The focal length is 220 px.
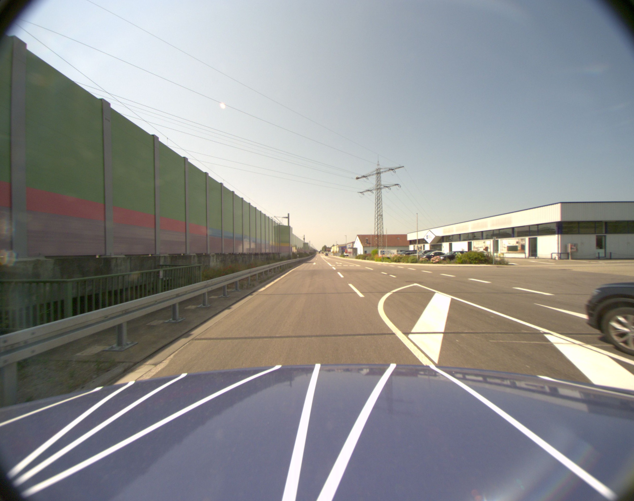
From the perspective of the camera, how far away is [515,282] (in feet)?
36.2

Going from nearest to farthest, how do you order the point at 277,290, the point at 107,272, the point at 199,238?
the point at 107,272, the point at 277,290, the point at 199,238

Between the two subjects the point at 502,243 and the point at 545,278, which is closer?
the point at 545,278

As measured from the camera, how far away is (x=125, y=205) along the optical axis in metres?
7.33

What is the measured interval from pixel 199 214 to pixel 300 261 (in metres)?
27.9

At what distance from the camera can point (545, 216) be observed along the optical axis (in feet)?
88.3

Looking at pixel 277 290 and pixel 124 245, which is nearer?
pixel 124 245

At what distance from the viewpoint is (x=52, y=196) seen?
17.4 ft

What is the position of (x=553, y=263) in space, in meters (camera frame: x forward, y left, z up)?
(22.10, -23.32, -1.01)

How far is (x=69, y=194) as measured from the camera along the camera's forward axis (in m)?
5.69

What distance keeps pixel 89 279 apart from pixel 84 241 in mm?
1082

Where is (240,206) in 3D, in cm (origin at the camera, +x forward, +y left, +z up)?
(1795, 627, 377)

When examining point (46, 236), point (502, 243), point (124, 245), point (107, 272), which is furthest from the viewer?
point (502, 243)

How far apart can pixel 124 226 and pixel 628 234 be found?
46169 millimetres

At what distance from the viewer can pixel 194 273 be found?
801cm

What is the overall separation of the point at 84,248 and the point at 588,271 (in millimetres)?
27008

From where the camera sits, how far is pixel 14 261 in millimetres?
4503

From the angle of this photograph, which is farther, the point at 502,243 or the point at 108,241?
the point at 502,243

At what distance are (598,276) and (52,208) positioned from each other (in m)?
24.3

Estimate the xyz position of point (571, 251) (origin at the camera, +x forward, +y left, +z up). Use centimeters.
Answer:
(2583, -2938, 13)

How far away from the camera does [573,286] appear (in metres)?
10.1

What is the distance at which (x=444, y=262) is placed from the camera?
2526 centimetres

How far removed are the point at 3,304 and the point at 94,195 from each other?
11.3 feet
